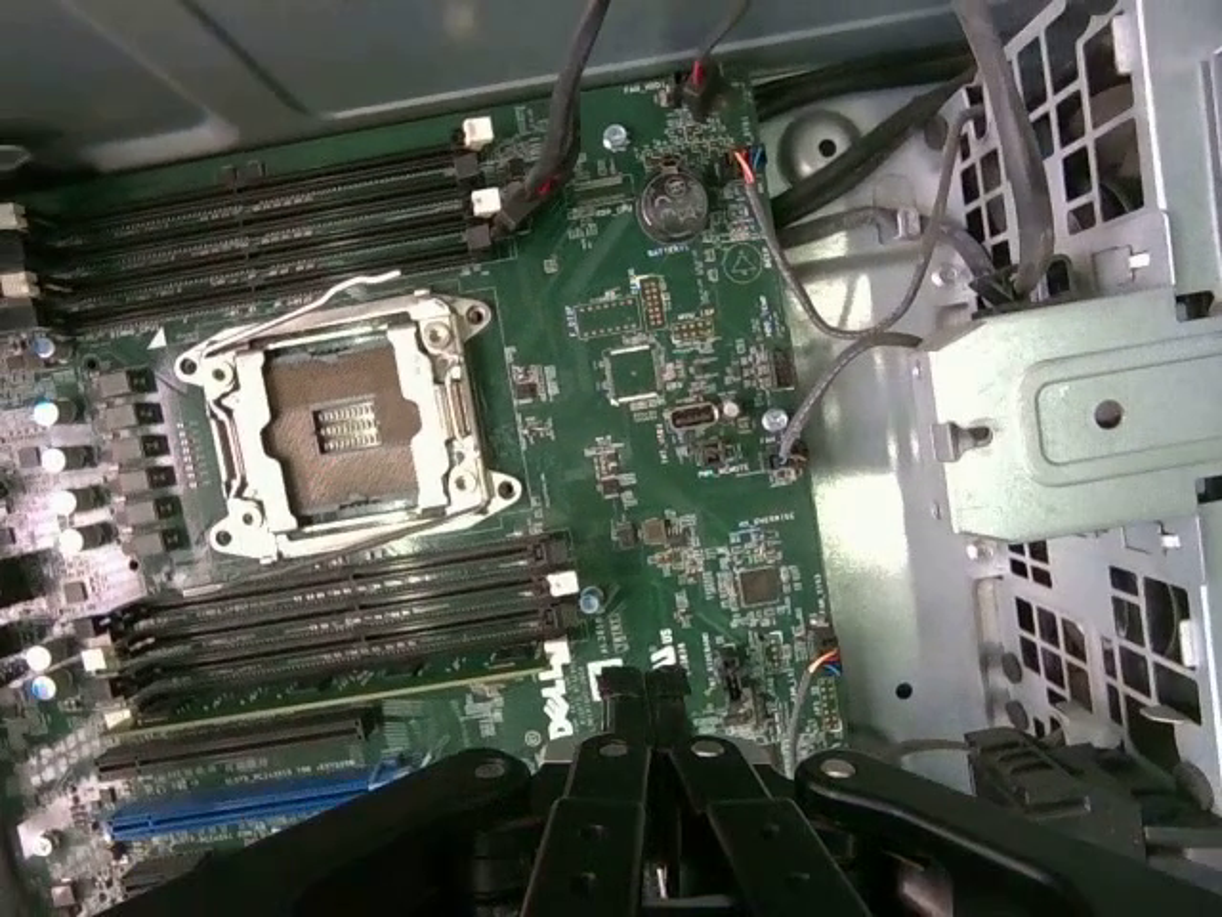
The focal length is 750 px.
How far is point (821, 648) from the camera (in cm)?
24.2
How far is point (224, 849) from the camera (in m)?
0.25
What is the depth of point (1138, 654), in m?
0.19
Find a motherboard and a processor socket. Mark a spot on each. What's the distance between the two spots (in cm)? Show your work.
Motherboard: pixel (346, 543), depth ≈ 24.2 cm
Processor socket: pixel (340, 411), depth ≈ 23.8 cm
Gap in the image plane ≈ 4.2 cm
Depth gap = 24.2 − 23.8 = 0.4 cm
Distance = √(gap in the image plane² + depth gap²) = √(4.2² + 0.4²) = 4.2 cm
